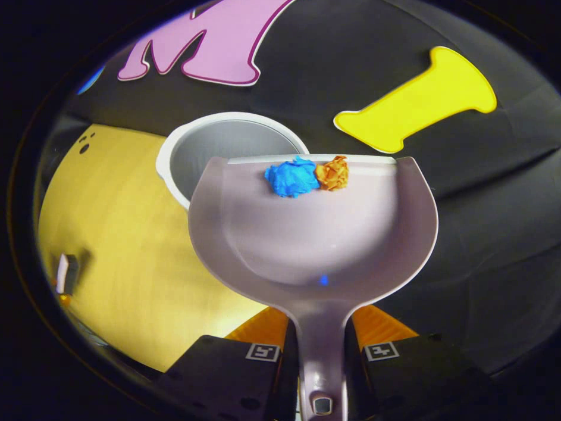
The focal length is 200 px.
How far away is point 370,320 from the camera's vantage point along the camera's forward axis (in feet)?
0.290

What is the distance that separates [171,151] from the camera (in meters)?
0.221

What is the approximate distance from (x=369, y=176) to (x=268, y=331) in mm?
173

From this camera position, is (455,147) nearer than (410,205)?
No

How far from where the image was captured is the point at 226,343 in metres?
0.069

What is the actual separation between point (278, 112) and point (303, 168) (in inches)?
8.00

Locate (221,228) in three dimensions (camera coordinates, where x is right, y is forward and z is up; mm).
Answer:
(-57, 175, -19)

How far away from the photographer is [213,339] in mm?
71

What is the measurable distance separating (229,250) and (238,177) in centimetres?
8.2

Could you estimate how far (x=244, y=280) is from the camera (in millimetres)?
136

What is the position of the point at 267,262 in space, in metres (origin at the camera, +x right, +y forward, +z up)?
(-0.013, 0.164, -0.052)

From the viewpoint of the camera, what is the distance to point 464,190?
1.054ft

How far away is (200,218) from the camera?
0.157 meters

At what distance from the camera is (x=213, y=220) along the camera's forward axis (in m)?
0.171

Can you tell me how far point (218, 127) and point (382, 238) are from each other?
1.040 feet

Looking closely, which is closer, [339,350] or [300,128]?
[339,350]

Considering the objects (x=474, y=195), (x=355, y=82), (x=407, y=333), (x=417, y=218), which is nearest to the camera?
(x=407, y=333)

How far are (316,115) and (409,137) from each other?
0.576ft

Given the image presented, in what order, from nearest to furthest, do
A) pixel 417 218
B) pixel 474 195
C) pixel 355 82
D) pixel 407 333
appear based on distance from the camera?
pixel 407 333 < pixel 417 218 < pixel 355 82 < pixel 474 195

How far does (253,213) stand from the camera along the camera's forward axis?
0.593 feet

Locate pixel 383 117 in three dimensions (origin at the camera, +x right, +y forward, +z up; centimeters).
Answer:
(15.7, 24.1, 17.5)

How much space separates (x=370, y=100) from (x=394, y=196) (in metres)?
0.188

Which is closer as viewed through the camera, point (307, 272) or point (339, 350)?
point (339, 350)
